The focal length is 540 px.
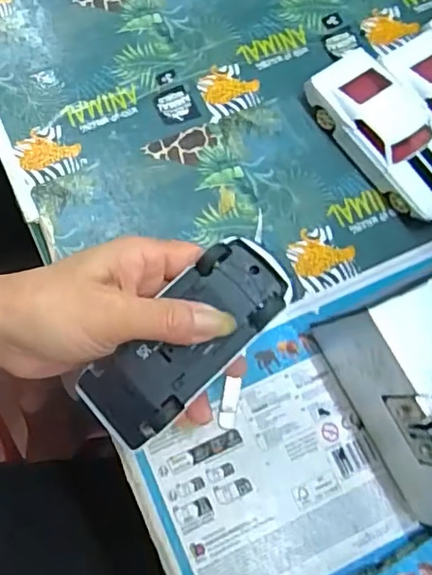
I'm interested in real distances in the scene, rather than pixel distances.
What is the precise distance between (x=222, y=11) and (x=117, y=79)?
0.342 feet

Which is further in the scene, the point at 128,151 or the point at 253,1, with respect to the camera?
the point at 253,1

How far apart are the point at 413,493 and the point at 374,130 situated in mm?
226

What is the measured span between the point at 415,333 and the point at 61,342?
0.179 m

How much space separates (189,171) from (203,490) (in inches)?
8.06

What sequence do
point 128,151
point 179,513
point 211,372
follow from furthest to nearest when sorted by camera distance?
point 128,151, point 179,513, point 211,372

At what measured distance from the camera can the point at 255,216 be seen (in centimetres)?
38.8

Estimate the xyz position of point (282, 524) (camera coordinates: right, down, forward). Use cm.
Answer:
(3.3, 13.5, 35.6)

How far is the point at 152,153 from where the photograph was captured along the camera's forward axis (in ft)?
1.246

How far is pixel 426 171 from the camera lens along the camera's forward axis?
398 mm

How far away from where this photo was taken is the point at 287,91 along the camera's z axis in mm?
409

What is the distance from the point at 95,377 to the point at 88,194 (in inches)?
5.13

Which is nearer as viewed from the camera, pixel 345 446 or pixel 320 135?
pixel 345 446

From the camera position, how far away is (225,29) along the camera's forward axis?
41.1 centimetres

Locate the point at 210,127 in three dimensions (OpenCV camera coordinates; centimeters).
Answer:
(-0.5, -11.9, 39.3)

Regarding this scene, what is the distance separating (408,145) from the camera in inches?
15.46

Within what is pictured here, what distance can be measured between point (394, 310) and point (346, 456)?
0.111m

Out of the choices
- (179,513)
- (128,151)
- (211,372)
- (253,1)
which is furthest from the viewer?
(253,1)

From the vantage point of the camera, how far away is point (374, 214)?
0.408 meters

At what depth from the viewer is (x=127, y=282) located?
286 millimetres

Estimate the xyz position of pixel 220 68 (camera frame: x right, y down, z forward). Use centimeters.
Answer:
(0.2, -16.8, 40.3)

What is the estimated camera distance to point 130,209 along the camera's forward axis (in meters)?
0.369

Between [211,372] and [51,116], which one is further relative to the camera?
[51,116]
